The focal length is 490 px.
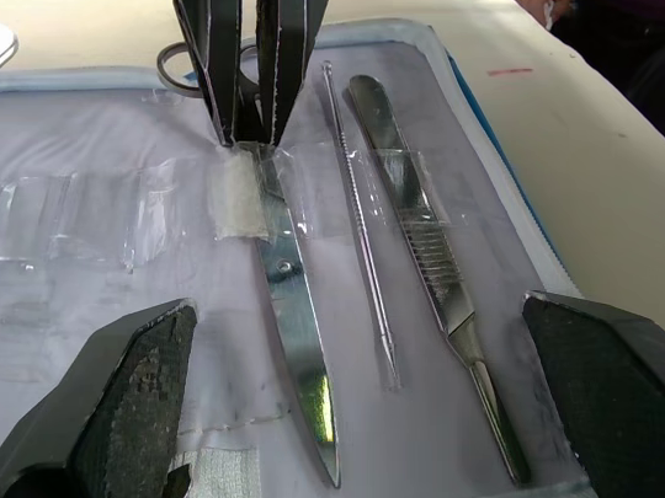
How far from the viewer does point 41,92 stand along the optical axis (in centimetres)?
17.3

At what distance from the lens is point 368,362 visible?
9.8 cm

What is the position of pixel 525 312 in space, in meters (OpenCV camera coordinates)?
(0.039, 0.013, 0.098)

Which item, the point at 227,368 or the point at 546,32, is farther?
the point at 546,32

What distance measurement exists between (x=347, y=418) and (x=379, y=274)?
3.5 centimetres

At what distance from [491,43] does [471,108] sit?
8.8cm

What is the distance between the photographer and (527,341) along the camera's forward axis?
0.100 m

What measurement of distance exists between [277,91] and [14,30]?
226 millimetres

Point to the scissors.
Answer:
(293, 363)

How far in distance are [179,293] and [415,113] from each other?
97mm

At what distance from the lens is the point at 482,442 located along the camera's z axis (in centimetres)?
8.7

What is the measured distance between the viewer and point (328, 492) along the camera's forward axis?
0.081 m

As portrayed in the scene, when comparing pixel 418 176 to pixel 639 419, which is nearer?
pixel 639 419

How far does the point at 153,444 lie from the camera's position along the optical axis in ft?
0.238

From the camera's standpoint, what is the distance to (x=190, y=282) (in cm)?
11.0

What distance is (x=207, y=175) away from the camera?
13.3 cm

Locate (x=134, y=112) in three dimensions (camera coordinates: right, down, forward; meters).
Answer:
(-0.067, -0.046, 0.161)

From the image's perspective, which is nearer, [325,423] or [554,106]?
[325,423]
